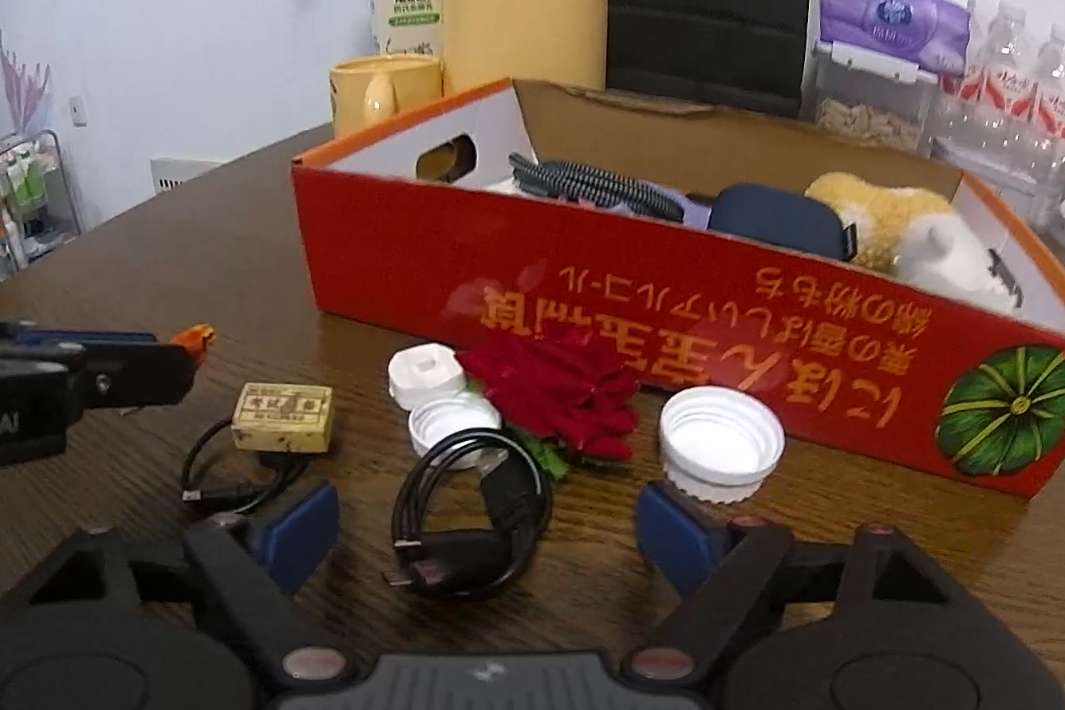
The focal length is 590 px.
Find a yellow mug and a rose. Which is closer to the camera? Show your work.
Yellow mug: pixel (372, 88), depth ≈ 40.5 cm
Rose: pixel (567, 387), depth ≈ 16.8 cm
Comparison: 16.8 < 40.5
Answer: rose
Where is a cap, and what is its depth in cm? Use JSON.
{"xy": [722, 441], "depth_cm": 17.2}
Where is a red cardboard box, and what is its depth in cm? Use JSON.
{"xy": [864, 362], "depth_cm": 16.3}
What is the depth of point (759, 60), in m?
0.442
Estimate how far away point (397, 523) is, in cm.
15.6
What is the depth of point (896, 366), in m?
0.158
